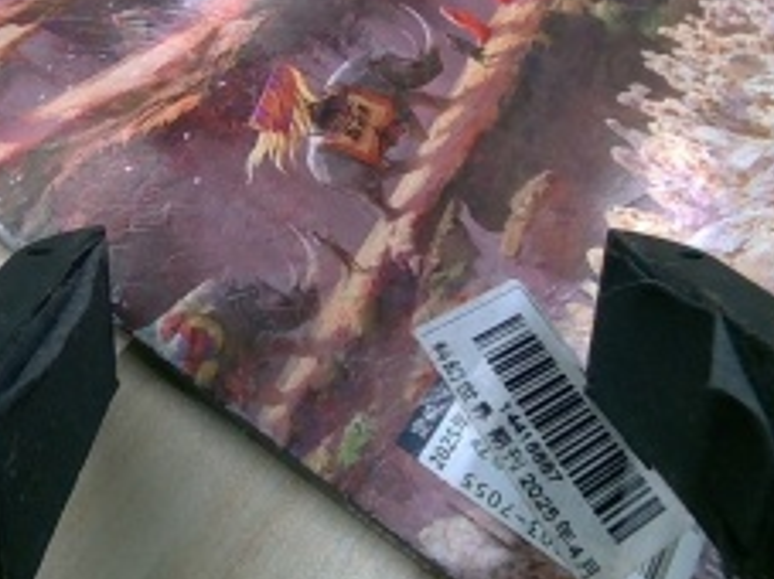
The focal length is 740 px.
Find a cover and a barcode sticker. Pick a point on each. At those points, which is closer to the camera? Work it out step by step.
Cover: at (349, 63), depth ~ 12.7 cm
Barcode sticker: at (612, 515), depth ~ 9.6 cm
Compare the depths: 9.6 < 12.7
Answer: barcode sticker
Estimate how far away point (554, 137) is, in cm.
12.3
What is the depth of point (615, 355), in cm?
8.6
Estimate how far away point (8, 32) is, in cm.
12.4
